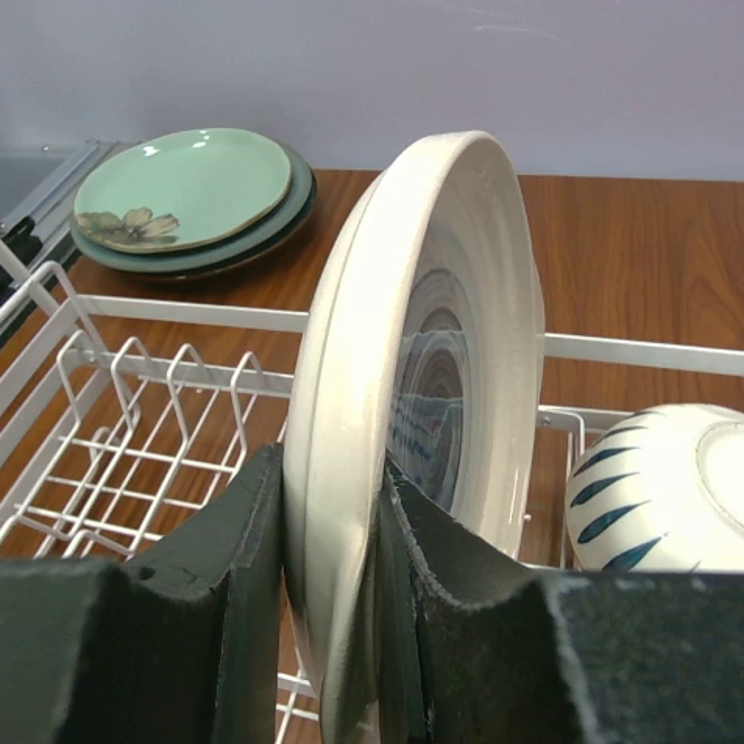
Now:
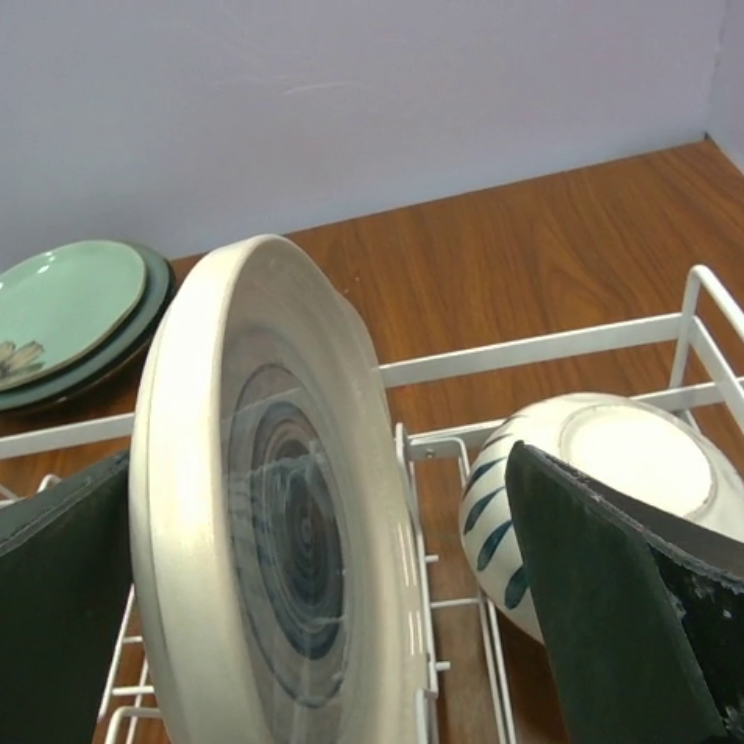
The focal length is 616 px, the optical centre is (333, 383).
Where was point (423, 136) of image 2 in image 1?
[600, 109]
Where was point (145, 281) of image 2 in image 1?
[289, 183]
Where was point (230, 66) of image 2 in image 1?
out of view
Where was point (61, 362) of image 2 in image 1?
[194, 242]
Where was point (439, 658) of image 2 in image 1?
hidden
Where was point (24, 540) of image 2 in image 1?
on the gripper
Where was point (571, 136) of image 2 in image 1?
out of view
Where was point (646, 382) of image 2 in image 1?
out of view
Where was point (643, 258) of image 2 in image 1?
out of view
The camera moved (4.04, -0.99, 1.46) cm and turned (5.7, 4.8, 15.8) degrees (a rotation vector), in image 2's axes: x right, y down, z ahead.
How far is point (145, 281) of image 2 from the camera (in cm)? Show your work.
In image 1: (289, 183)
Lens distortion: small
Without the rotation = (289, 183) rotated by (-5.7, -4.8, -15.8) degrees = (195, 272)
Shift in x = 195 - 145 = 50 px
Pixels from centre = 195 - 333 = -138 px
Depth = (focal length * move right - pixels from centre * move ahead) / shift = (616 * 4.04 - (-138) * 1.46) / 50 = (2488.64 - (-201.48)) / 50 = 2690.12 / 50 = 53.8 cm
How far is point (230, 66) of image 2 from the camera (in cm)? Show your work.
In image 1: out of view, so can't triangulate
Depth ≈ 53.7 cm
